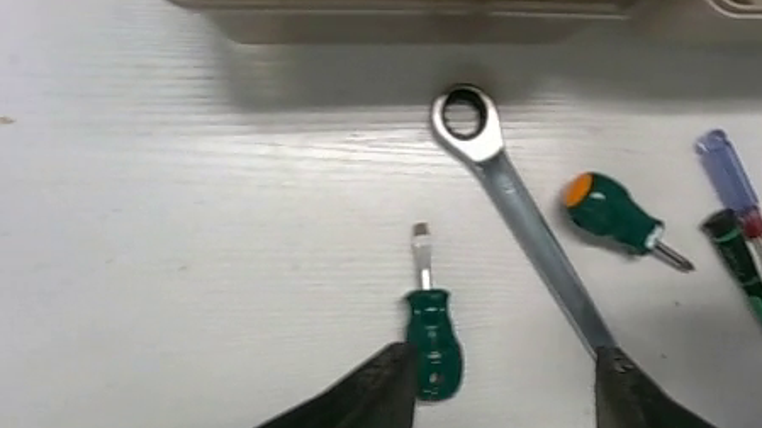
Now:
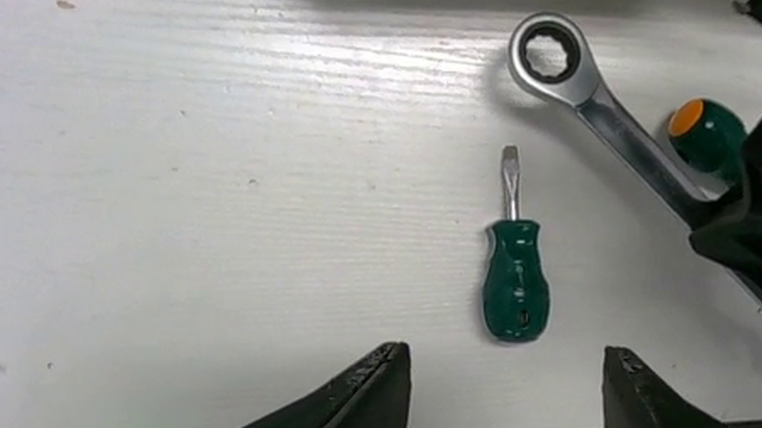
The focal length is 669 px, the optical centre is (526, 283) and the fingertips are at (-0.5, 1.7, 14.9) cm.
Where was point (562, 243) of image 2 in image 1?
[470, 309]
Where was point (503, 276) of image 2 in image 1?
[418, 341]
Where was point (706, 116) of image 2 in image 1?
[595, 187]
